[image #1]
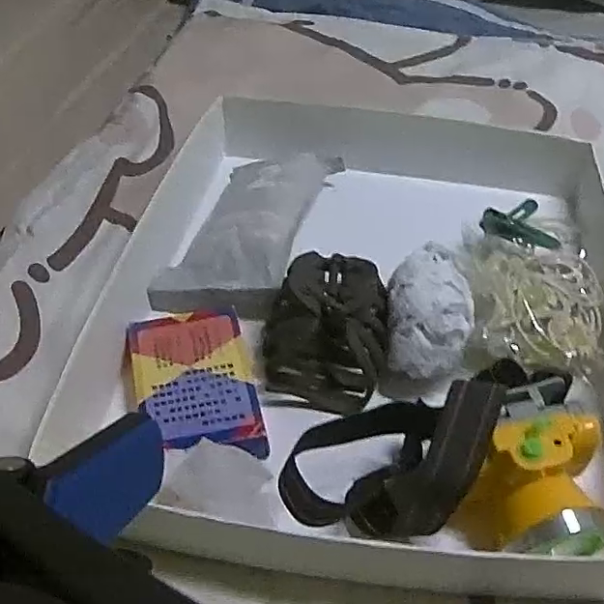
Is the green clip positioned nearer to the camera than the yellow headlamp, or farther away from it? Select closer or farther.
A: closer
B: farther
B
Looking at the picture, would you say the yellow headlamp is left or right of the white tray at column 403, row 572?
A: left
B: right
B
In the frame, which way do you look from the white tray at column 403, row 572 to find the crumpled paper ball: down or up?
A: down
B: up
B
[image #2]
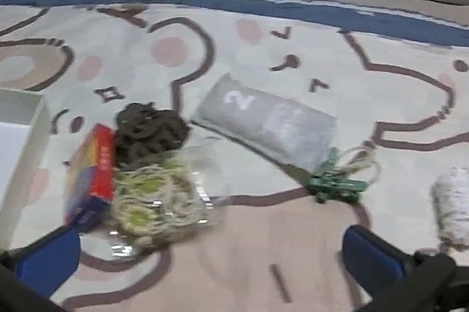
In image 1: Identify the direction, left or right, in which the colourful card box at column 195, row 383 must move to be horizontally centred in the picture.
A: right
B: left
A
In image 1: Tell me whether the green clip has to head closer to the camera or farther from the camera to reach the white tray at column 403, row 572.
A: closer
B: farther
A
